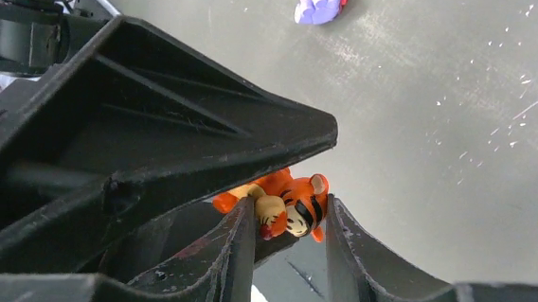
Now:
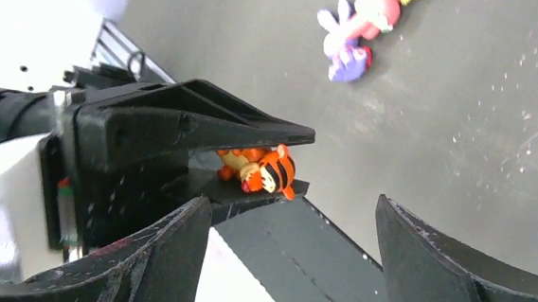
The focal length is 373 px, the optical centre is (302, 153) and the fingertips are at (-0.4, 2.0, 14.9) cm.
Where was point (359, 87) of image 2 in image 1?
[331, 31]
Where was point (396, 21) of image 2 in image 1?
out of view
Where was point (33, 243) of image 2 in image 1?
out of view
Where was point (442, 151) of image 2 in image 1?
[424, 115]
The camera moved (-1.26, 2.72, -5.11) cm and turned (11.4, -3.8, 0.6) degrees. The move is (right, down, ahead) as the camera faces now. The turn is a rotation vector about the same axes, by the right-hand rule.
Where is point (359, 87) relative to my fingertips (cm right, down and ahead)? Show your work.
In image 1: (331, 31)
Lens distortion: small
With the camera's turn undone = (331, 31) rotated by (-11.4, 3.8, -0.6) degrees = (353, 108)
Shift in y = 108 − 87 = 21 px
Pixels from centre = 108 − 153 = -45 px
Depth = (focal length × move down − pixels from centre × move ahead) / shift = (373 × 2.72 − (-45) × (-5.11)) / 21 = (1014.56 − 229.95) / 21 = 784.61 / 21 = 37.4 cm
Right of the camera = (x − centre x) × depth / focal length = (359 − 302) × 37.4 / 373 = 5.7 cm
Down from the camera = (y − centre y) × depth / focal length = (87 − 153) × 37.4 / 373 = -6.6 cm
From the fingertips = (right, down, depth) − fingertips = (5.7, -6.6, 37.4) − (-0.4, 2.0, 14.9) = (6.1, -8.6, 22.5) cm
Between the fingers? no
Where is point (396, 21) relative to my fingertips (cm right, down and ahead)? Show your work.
In image 1: out of view, so can't triangulate
Estimated depth ≈ 34.4 cm
Right of the camera ≈ 8.8 cm
Down from the camera ≈ -12.3 cm
From the fingertips = (right, down, depth) − fingertips = (8.8, -12.3, 34.4) − (-0.4, 2.0, 14.9) = (9.2, -14.3, 19.5) cm
Between the fingers? no
